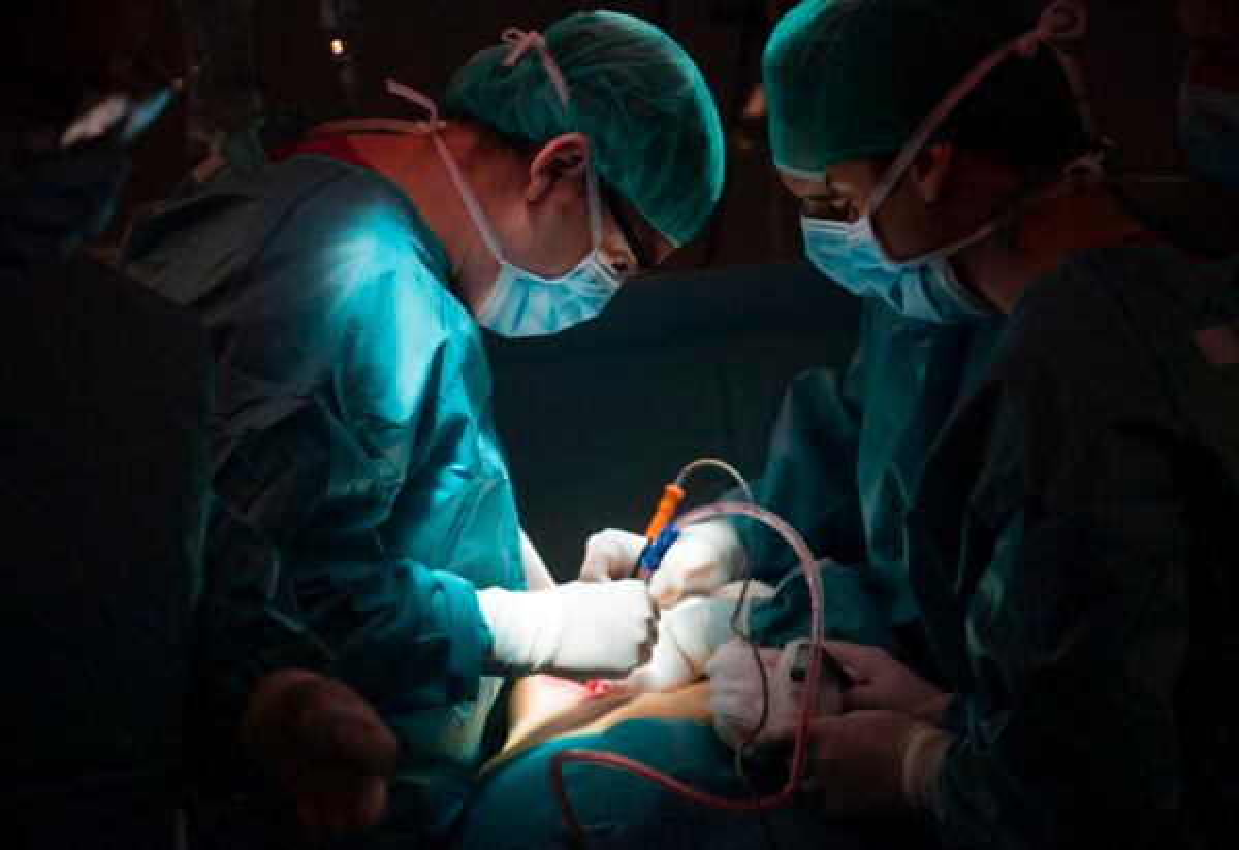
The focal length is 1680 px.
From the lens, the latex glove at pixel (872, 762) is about 1.35 m away.
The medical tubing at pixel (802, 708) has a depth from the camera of 1.40 m.
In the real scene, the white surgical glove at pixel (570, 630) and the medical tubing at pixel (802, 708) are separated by 0.21 m, point to point.
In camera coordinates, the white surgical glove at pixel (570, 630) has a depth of 1.47 m.
